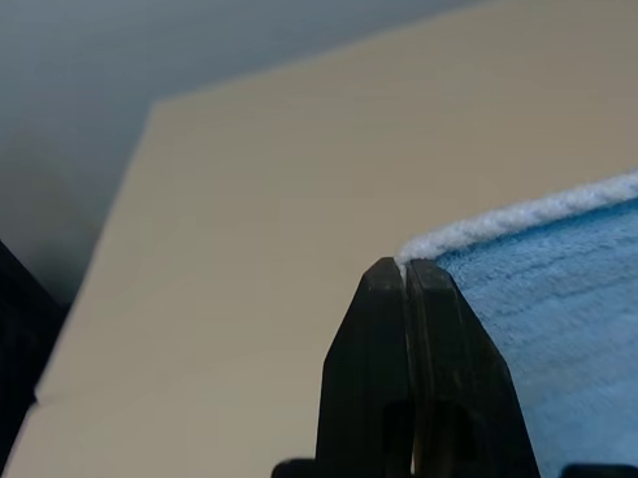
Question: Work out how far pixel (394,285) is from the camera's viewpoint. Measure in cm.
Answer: approximately 10.3 cm

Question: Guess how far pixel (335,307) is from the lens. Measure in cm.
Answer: approximately 42.6 cm

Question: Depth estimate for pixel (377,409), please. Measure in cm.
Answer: approximately 7.5 cm

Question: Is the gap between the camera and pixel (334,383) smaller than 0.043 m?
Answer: no

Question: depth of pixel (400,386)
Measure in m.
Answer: approximately 0.079 m

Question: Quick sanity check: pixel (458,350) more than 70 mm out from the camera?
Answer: yes

